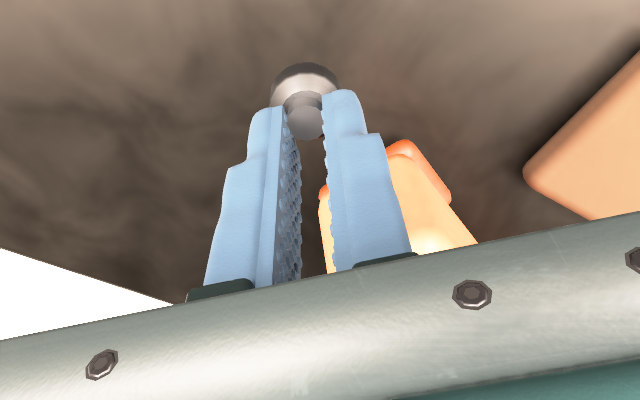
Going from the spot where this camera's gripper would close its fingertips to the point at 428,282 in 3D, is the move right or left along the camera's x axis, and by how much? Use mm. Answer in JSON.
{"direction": "right", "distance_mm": 17}

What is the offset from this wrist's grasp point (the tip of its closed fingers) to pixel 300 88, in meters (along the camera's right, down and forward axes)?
(-0.003, -0.010, -0.007)

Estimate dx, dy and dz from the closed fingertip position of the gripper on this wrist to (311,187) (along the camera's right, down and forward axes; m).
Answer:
(-0.002, 0.015, 0.142)

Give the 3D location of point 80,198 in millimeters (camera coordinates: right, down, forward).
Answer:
(-147, -1, 293)

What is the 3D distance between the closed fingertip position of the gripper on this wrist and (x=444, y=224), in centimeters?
9.9

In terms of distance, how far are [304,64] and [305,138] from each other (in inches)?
0.93

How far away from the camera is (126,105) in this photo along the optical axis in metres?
0.256

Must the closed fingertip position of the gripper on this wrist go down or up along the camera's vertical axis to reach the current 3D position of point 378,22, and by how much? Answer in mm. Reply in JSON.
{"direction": "up", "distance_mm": 64}

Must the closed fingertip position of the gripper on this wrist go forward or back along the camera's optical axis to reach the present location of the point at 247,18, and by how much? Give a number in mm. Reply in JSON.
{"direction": "forward", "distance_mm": 79}

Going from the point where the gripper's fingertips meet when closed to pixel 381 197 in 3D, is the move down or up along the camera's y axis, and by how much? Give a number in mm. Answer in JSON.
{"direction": "down", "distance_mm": 23}

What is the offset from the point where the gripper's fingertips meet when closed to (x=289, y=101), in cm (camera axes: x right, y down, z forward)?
(-0.6, -0.7, -0.5)

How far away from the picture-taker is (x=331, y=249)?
230 mm

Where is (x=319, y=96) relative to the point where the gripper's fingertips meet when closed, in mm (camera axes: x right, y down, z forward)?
(3, -8, -6)

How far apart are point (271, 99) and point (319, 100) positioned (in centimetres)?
1.5

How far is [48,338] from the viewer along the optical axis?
7.2 cm

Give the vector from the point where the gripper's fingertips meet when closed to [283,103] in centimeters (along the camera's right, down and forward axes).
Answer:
(-0.8, -0.6, -0.5)

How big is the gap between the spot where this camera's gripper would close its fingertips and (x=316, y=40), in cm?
10.3

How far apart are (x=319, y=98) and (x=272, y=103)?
15mm

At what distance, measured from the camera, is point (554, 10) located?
232 millimetres

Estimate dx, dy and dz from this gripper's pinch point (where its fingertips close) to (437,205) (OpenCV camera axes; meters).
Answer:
(0.060, 0.026, 0.082)
